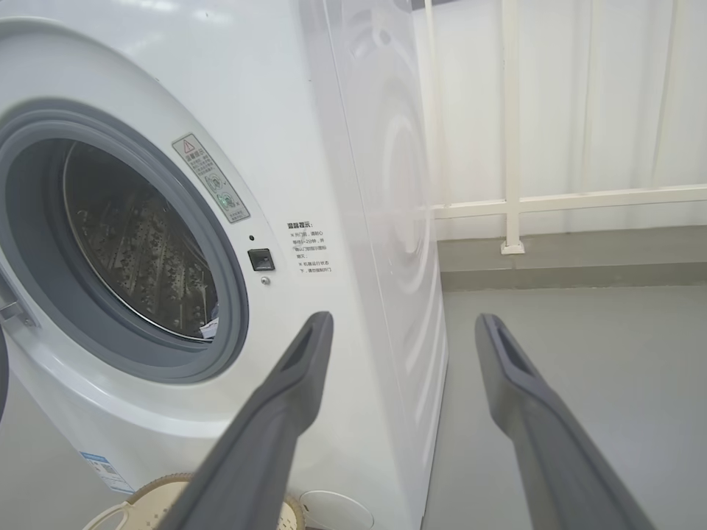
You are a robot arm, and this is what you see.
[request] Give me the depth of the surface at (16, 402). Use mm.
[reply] approximately 1079 mm
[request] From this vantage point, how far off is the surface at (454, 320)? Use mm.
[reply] approximately 1004 mm
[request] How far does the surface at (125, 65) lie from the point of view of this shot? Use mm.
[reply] approximately 310 mm
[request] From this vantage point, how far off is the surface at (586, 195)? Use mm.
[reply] approximately 1047 mm
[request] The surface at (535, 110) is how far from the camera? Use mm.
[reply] approximately 1043 mm
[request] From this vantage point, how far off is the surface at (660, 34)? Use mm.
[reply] approximately 869 mm
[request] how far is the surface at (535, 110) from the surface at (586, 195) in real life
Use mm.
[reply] approximately 298 mm
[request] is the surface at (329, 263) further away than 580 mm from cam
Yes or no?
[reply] no
